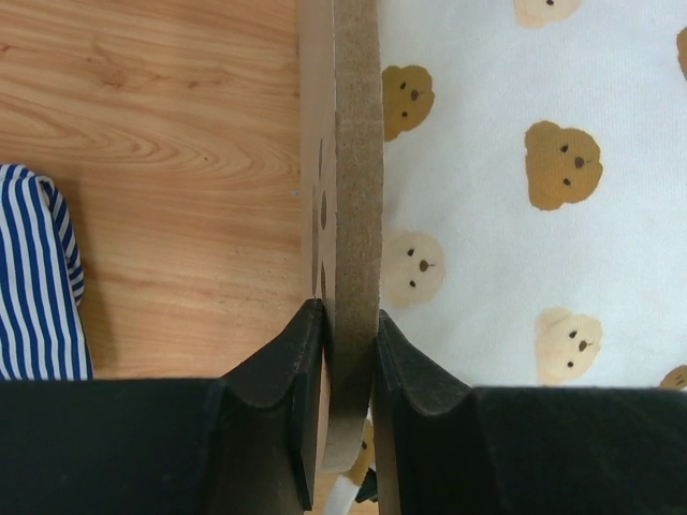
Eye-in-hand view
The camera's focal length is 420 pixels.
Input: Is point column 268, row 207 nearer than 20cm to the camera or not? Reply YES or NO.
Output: NO
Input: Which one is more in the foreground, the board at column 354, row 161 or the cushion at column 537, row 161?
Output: the board
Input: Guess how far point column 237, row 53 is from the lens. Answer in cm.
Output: 39.3cm
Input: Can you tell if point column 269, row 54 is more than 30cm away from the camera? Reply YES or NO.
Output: YES
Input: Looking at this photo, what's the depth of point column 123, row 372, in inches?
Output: 14.8in
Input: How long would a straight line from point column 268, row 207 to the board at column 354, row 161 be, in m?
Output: 0.302m
